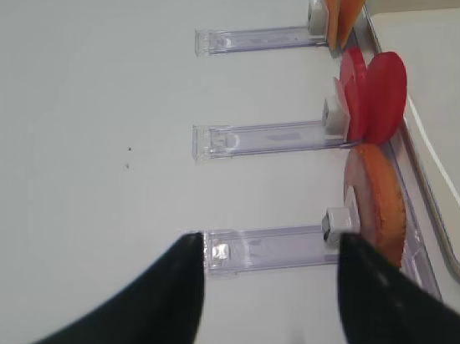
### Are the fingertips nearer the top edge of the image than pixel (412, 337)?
Yes.

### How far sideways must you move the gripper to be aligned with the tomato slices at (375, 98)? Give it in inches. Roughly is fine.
Looks like 4 in to the right.

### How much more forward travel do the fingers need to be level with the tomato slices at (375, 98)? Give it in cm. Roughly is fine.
Roughly 24 cm ahead of the tips.

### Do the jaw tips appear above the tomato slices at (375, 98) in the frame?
No.

